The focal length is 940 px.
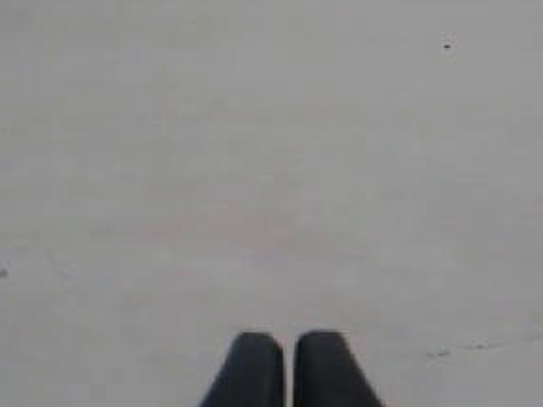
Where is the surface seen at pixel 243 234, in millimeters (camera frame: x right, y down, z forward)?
(-11, 12, 374)

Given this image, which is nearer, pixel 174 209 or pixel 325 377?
pixel 325 377

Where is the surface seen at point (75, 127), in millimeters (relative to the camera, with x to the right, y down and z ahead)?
(-91, -36, 439)

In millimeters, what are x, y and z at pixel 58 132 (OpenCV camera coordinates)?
(-98, -33, 435)

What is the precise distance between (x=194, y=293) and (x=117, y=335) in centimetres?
3.2

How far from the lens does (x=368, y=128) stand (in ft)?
1.409

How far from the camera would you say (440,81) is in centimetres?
46.0

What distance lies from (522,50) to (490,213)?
0.138m

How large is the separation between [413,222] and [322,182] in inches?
1.79

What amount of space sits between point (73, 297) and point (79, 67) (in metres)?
0.169

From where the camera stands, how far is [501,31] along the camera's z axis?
498 millimetres

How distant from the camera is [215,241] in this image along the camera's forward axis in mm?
372

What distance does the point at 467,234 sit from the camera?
0.369 meters

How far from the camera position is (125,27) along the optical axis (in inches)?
20.17

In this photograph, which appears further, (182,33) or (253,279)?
(182,33)

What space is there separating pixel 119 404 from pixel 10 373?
0.041 metres

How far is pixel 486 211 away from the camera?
14.98 inches

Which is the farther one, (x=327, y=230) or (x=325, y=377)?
(x=327, y=230)

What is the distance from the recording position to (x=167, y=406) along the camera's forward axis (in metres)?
0.310

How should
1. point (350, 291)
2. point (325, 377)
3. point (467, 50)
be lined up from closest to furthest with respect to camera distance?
point (325, 377)
point (350, 291)
point (467, 50)

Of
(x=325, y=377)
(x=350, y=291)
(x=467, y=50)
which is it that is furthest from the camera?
(x=467, y=50)

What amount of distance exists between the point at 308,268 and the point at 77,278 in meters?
0.087

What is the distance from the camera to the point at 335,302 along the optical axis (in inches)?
13.48
